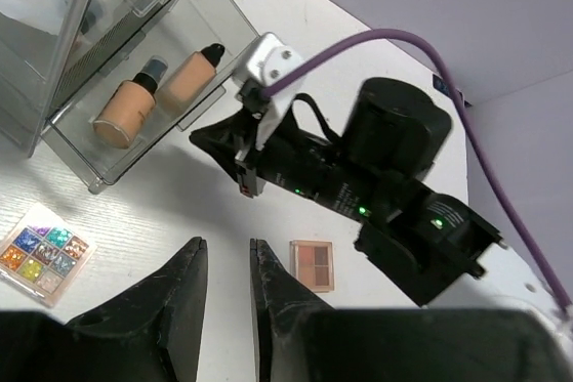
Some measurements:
Prompt: Find the real distance, not the image one, between the drawer at (182, 14) and the colourful glitter eyeshadow palette at (41, 255). Answer in mm. Answer in JSON.
Response: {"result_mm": 334}

Prompt: Nearer to camera: the colourful glitter eyeshadow palette at (41, 255), or the drawer at (182, 14)? Answer in JSON.
Response: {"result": "colourful glitter eyeshadow palette"}

Prompt: Test: the colourful glitter eyeshadow palette at (41, 255) width greater than 200 mm? Answer in JSON.
Response: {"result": false}

